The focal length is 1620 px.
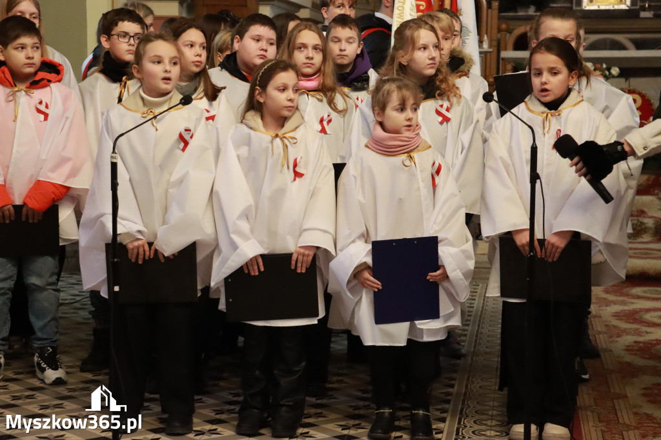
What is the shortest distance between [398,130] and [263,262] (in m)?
0.84

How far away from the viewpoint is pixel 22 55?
838 centimetres

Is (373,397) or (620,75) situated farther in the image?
(620,75)

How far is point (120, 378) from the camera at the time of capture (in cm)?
688

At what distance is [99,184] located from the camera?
24.0 ft

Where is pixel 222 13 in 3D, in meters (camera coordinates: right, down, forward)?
(-0.76, -1.45, 11.40)

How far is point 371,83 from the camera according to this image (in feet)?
30.4

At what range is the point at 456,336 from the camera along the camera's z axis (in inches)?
412

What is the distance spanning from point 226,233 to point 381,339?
2.73 feet

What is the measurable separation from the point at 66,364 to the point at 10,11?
2061mm

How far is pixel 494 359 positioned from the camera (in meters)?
9.55

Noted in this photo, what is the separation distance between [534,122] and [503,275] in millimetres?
746

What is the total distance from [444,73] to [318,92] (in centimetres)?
73

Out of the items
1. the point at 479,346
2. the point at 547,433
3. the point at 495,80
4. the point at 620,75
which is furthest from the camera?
the point at 620,75

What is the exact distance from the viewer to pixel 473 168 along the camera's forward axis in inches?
331

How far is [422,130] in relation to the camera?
8.28 m

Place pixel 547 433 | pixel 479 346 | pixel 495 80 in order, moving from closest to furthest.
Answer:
pixel 547 433 → pixel 495 80 → pixel 479 346

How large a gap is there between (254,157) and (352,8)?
3.69 m

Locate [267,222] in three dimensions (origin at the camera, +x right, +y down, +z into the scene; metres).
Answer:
(-0.28, 0.01, 7.22)

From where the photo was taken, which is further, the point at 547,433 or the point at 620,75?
the point at 620,75

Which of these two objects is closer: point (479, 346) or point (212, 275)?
point (212, 275)

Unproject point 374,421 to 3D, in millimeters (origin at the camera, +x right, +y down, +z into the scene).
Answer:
(196, 894, 7186)

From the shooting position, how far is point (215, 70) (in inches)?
365
